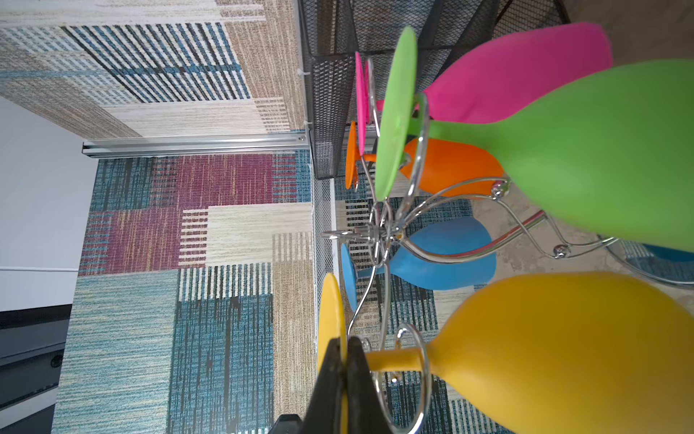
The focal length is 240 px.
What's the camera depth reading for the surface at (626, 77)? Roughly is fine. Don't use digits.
one hundred two millimetres
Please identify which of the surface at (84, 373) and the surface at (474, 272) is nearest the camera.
the surface at (474, 272)
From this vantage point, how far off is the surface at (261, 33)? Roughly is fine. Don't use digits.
three hundred eighty-five millimetres
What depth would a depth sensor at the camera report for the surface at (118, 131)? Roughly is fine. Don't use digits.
five hundred seventy-one millimetres
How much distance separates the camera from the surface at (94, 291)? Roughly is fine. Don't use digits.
five hundred forty-seven millimetres
